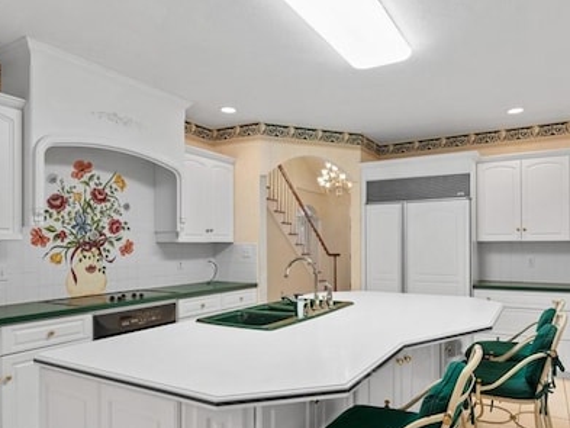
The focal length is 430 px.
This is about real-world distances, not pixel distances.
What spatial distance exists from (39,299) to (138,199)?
1262 millimetres

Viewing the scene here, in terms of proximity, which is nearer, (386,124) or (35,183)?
(35,183)

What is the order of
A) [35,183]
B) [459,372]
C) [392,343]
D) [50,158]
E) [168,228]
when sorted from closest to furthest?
[459,372] < [392,343] < [35,183] < [50,158] < [168,228]

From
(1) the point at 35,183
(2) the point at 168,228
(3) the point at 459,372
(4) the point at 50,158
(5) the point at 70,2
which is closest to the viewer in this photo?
(3) the point at 459,372

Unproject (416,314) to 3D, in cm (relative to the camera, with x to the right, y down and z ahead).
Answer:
(80, 61, 253)

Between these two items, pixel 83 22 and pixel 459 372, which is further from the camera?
pixel 83 22

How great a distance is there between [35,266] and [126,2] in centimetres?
204

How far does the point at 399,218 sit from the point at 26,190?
3.53m

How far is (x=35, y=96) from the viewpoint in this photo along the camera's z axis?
306 centimetres

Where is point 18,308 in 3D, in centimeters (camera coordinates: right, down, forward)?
(-178, 64, 299)

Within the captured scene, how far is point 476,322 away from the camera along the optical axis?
2.20 m

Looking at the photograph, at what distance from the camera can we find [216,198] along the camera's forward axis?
4.67 meters

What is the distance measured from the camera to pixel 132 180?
419 cm

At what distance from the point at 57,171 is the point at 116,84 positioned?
84 cm

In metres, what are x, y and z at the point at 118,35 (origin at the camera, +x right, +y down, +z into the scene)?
(-1.05, -1.12, 2.92)

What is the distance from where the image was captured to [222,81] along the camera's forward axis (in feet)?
12.0

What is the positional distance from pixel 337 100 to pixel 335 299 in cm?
187

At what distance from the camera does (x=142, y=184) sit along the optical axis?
14.1 feet

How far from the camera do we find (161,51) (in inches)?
124

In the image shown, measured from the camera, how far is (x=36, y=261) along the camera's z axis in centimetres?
339

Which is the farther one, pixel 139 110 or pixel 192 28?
pixel 139 110

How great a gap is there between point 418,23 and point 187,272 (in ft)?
10.8

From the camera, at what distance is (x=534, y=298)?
13.4ft
